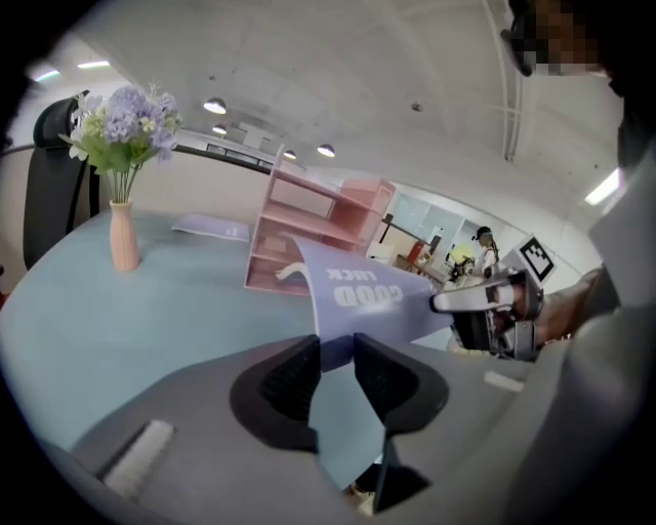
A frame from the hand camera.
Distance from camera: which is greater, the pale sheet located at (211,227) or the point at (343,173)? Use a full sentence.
Of the pale sheet located at (211,227) and the point at (343,173), the camera is farther from the point at (343,173).
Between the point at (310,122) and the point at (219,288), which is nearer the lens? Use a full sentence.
When the point at (219,288) and the point at (310,122) are compared by distance to the camera, the closer is the point at (219,288).
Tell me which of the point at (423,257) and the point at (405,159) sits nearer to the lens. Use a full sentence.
Of the point at (423,257) and the point at (405,159), the camera is closer to the point at (423,257).
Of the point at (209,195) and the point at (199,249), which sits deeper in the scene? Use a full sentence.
Of the pair the point at (209,195) and the point at (199,249), the one farther out is the point at (209,195).
